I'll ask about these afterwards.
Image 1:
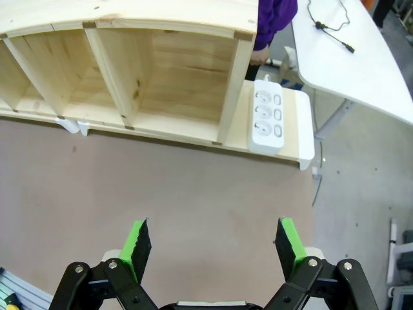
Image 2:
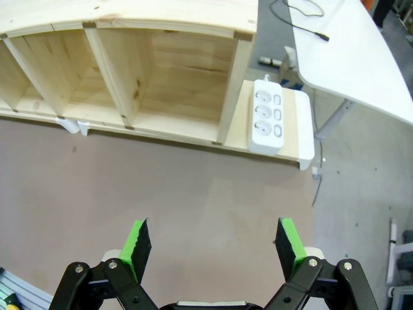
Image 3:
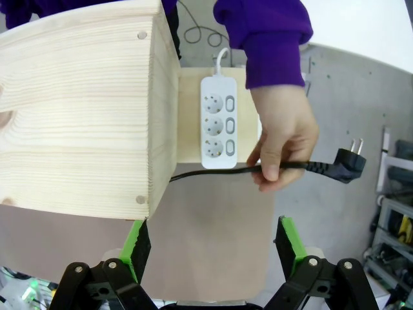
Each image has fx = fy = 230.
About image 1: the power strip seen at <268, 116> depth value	48.3 cm
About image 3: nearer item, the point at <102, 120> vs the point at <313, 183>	The point at <102, 120>
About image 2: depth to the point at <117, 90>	36.8 cm
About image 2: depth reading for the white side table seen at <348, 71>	72.3 cm
